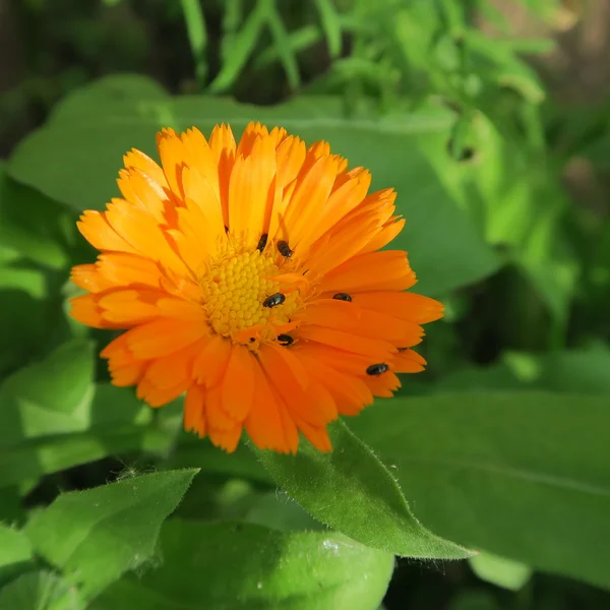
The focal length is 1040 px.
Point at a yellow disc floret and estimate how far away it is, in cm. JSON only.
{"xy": [247, 297], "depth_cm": 15.8}
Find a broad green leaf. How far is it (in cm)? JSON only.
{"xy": [305, 118], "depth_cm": 19.7}
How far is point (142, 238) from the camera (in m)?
0.142
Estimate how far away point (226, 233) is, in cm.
15.8
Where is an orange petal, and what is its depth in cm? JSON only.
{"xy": [252, 191], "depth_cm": 15.1}
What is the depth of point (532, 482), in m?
0.178
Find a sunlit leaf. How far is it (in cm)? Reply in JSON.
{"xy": [356, 497], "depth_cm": 14.2}
